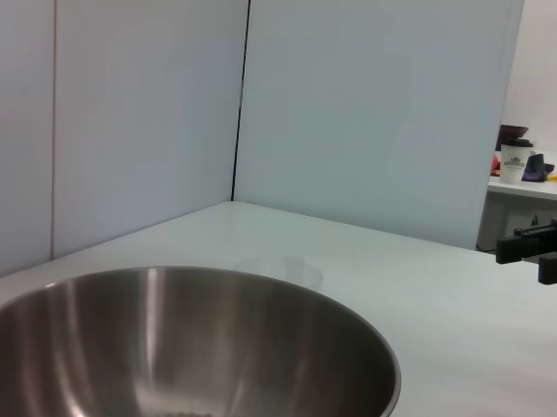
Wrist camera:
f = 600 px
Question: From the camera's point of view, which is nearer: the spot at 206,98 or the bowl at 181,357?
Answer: bowl at 181,357

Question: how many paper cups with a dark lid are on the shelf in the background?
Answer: just one

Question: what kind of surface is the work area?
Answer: It's a plain white tabletop with pale panels behind it.

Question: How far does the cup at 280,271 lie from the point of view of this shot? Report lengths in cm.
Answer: 70

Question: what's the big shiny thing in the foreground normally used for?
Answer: It's normally used for mixing or holding food ingredients.

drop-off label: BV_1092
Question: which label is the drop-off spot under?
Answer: The drop-off label is BV_1092.

